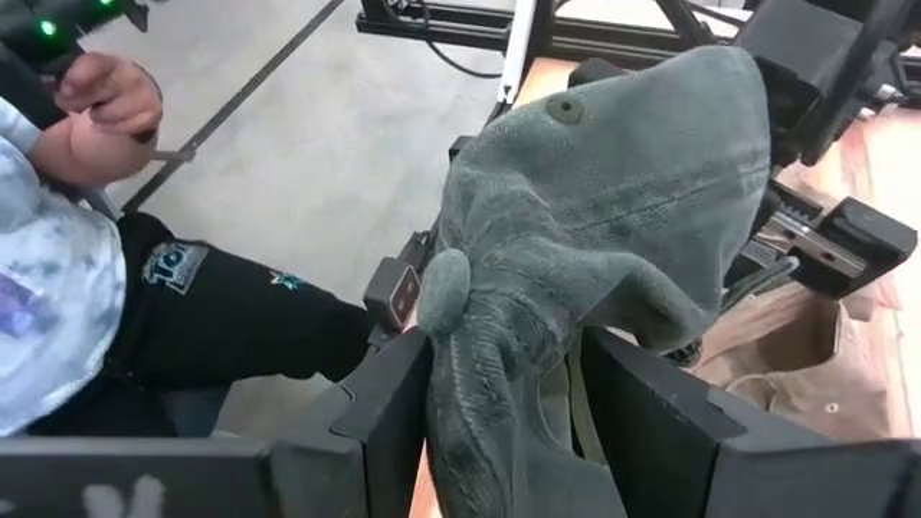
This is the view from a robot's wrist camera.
| sideways move to the hat at (606,184) | Right: 0.02 m. |
| Up/down (gripper camera) from the gripper axis to the hat at (606,184) | Up. |
